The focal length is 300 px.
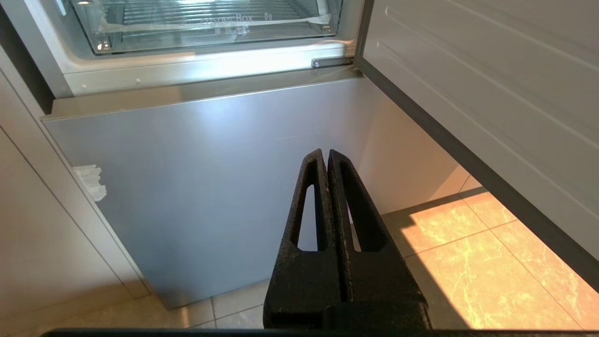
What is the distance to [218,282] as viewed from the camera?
1002 millimetres

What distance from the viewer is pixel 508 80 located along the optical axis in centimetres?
33.8

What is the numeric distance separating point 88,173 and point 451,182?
4.087 feet

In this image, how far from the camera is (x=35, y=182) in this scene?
0.630 metres

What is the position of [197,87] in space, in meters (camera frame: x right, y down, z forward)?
(-0.190, -0.149, 0.564)

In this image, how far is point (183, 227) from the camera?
75.2 centimetres

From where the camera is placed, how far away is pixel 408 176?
107.5 centimetres

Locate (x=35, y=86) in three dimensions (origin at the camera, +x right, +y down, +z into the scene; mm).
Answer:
(-457, -140, 523)

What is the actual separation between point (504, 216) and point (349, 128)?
1.137 m

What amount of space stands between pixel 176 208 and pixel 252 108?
0.993ft

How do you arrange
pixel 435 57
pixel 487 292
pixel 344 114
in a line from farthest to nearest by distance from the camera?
pixel 487 292, pixel 344 114, pixel 435 57

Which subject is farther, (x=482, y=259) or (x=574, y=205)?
(x=482, y=259)

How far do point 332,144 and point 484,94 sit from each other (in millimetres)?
396

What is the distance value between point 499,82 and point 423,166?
0.758 m

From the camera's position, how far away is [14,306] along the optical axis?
874 millimetres

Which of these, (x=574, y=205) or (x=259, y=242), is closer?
(x=574, y=205)

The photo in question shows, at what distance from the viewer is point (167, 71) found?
55.2 cm

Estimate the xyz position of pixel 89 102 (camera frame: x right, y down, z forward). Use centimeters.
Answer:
(-35.2, -10.9, 50.7)

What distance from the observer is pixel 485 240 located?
1312mm

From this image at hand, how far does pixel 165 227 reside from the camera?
0.727 m

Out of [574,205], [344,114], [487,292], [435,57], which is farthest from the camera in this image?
[487,292]

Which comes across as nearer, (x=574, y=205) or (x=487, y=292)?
(x=574, y=205)

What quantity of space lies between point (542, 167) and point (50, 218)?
3.059 ft
